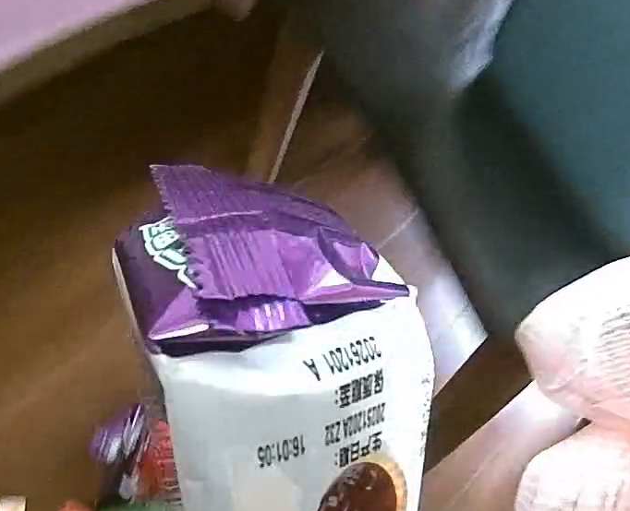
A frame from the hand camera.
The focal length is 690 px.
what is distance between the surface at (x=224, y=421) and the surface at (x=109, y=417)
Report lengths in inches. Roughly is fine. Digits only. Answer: 26
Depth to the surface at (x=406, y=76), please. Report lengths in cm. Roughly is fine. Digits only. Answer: 44
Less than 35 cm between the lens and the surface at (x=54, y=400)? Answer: No.
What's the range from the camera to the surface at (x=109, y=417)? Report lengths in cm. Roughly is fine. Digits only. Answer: 71
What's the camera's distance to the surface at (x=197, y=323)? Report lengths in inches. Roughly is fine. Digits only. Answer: 3
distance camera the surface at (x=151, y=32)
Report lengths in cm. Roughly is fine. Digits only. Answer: 111
